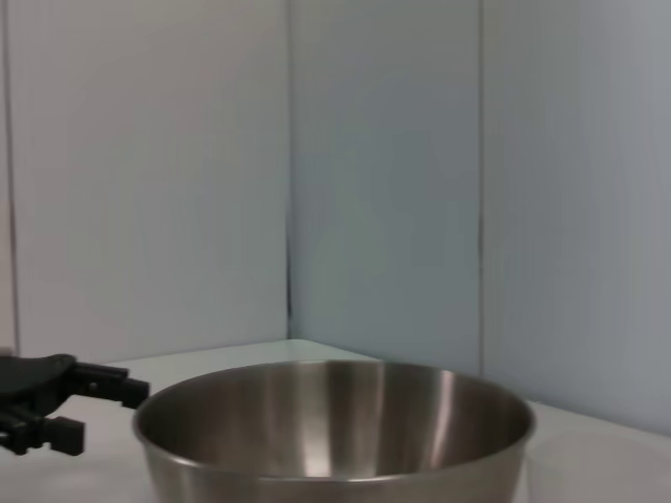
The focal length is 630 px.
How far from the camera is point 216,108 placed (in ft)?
2.986

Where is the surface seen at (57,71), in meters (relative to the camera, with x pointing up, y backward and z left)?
(0.222, -0.784, 0.349)

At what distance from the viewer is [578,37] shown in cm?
64.0

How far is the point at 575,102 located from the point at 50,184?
2.024ft

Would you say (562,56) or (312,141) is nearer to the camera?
(562,56)

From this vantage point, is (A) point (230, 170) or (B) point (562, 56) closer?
(B) point (562, 56)

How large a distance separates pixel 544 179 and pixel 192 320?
1.693 ft

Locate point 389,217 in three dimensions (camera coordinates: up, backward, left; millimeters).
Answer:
(49, -869, -64)

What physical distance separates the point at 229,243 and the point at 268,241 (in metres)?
0.066

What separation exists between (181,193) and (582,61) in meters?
0.534

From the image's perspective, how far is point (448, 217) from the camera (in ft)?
2.618

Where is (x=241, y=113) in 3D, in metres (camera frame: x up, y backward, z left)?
(0.205, -0.934, 0.148)

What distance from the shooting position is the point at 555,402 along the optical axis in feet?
2.301

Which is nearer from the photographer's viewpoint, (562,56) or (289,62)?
(562,56)

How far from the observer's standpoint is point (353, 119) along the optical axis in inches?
35.33

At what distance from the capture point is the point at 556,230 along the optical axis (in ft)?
2.267

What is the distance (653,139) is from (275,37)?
571 millimetres

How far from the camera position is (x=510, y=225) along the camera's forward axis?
0.734 metres

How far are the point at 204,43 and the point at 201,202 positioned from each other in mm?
222

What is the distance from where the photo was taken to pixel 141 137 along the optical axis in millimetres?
847

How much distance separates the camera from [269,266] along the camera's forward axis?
3.196 ft
